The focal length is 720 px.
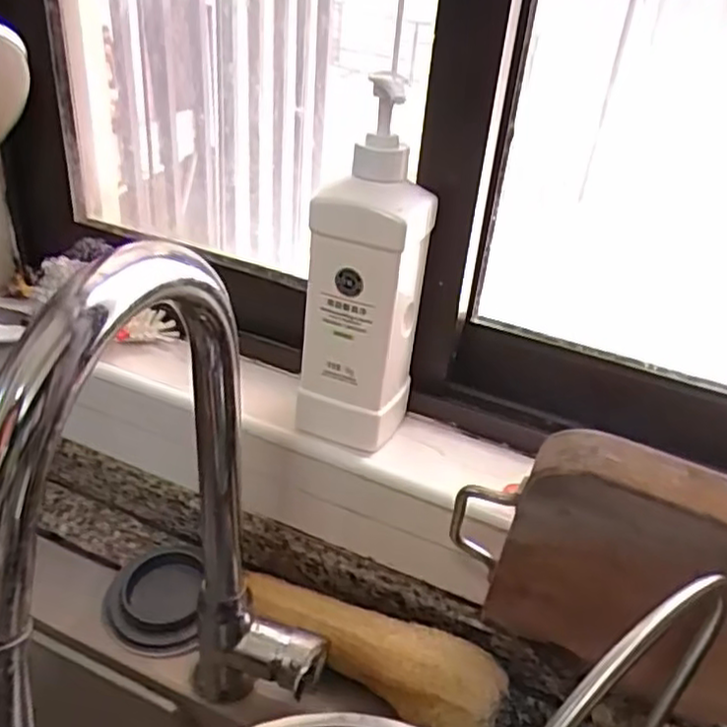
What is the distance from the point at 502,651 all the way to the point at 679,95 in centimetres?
50.1

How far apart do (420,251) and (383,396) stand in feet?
0.379

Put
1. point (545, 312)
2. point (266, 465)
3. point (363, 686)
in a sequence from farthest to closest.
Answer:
point (545, 312) → point (266, 465) → point (363, 686)

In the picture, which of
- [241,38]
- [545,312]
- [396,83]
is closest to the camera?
[396,83]

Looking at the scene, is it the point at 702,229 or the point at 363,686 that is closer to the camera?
the point at 363,686

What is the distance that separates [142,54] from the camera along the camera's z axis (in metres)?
1.566

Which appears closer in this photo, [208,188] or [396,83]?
[396,83]

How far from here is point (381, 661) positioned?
55.3cm

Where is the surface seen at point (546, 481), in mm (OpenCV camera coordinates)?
(94, 60, 369)

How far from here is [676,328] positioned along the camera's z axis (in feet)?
3.270

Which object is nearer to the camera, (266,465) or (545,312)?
(266,465)

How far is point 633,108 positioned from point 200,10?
54.07 inches

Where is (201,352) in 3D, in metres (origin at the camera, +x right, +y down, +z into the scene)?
(-0.088, -0.006, 0.392)

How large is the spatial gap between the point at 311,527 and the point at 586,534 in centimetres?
30.7

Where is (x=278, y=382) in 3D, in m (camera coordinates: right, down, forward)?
(-0.082, 0.019, 0.697)

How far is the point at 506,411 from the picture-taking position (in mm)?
647

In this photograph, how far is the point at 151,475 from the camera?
27.58 inches

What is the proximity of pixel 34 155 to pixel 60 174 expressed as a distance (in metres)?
0.030

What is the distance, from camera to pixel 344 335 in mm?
551

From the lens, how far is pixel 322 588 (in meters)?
0.640

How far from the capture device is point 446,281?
1.938ft

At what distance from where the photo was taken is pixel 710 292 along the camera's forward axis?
3.097 feet

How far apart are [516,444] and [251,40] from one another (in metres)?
1.752
